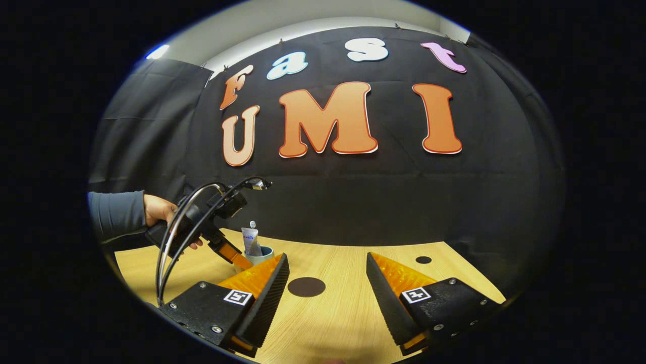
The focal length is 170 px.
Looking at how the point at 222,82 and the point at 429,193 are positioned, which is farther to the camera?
the point at 222,82

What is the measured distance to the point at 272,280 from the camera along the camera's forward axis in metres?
0.10

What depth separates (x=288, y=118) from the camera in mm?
549

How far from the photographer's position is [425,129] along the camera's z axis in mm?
416

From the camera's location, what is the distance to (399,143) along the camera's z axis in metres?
0.45

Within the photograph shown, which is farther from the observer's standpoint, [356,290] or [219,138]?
[219,138]

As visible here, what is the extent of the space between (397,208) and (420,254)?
0.685ft

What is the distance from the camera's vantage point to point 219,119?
0.68m

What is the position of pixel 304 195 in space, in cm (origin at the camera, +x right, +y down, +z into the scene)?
(-7.3, 3.8, 59.3)

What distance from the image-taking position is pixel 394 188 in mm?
490

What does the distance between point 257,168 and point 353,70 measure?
59.3cm

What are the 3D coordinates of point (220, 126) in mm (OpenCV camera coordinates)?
(-554, -361, 680)

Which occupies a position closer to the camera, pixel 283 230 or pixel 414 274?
pixel 414 274

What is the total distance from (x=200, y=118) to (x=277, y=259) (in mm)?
1099

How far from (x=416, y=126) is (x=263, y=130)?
1.879 feet

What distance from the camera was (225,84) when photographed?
0.65m

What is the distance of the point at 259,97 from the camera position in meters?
0.58

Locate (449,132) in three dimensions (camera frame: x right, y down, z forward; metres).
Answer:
(0.415, -0.202, 0.386)

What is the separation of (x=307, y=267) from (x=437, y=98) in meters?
0.75

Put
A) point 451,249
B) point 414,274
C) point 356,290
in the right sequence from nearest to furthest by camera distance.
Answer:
point 414,274 < point 356,290 < point 451,249

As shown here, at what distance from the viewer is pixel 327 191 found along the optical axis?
562mm

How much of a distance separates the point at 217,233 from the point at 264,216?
0.41 metres

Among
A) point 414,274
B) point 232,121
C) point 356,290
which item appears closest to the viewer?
point 414,274
